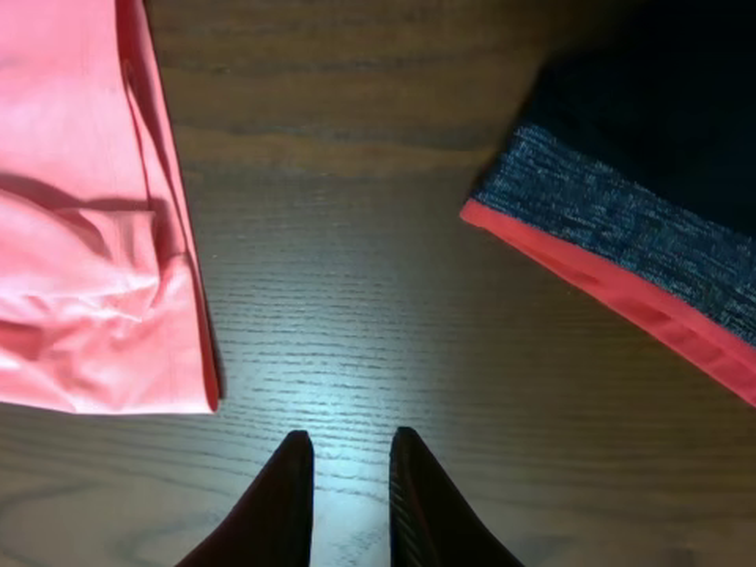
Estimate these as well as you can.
| finger-to-hemmed pink cloth @ (x=742, y=369) gap | 8.3 inches |
| the dark garment @ (x=711, y=104) relative offset (hand frame) | Right 4.9 inches, then up 2.1 inches, then forward 4.6 inches |
